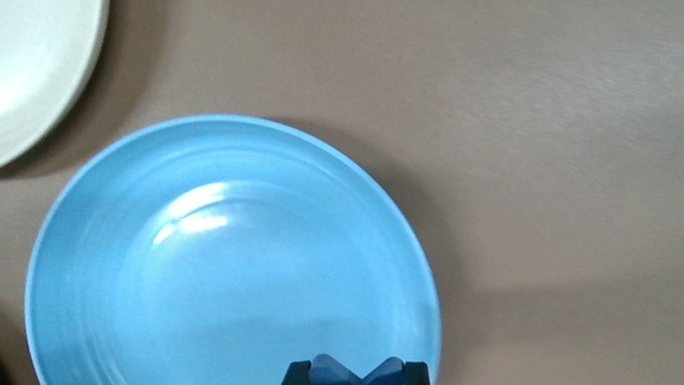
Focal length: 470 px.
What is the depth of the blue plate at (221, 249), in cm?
22.6
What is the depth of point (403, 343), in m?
0.226
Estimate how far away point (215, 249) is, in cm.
23.8
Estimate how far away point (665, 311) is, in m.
0.229
